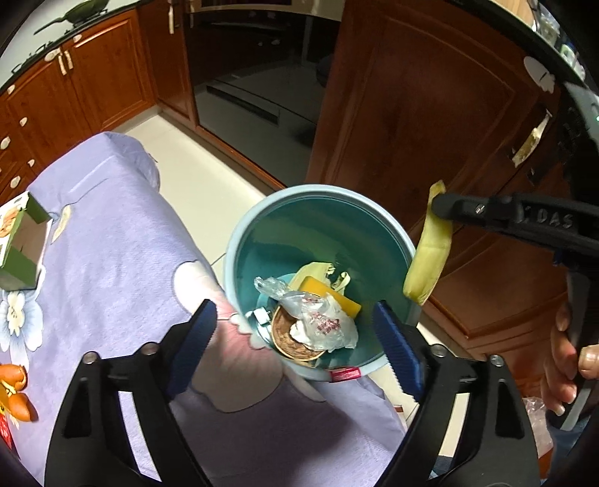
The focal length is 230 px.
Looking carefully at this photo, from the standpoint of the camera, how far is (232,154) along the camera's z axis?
0.780m

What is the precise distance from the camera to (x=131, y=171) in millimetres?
223

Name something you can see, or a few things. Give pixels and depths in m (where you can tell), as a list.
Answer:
- purple cloth (112, 243): 0.166 m
- yellow sponge-like block (349, 306)
- blue bin (239, 239): 0.242 m

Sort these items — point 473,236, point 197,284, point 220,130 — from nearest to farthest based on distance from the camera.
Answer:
point 197,284 → point 473,236 → point 220,130

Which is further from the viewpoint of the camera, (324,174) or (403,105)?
(324,174)

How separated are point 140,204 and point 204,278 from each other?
107 millimetres

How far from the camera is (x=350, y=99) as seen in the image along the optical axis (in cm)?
35.2

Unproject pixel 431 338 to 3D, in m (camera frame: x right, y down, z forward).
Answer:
(0.468, 0.319, 0.624)

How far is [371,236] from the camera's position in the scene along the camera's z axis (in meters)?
0.321

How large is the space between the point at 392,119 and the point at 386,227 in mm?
202

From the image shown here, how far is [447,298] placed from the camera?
497 millimetres

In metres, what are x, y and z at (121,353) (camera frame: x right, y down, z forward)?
(-0.131, 0.084, 0.125)

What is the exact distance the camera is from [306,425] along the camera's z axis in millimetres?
120

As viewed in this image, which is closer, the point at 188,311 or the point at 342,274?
the point at 188,311

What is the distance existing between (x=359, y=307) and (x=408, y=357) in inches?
12.68

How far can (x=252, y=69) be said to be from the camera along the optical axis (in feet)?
1.461

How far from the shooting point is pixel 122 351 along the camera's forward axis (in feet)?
0.413

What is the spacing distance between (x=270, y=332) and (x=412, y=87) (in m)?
0.441
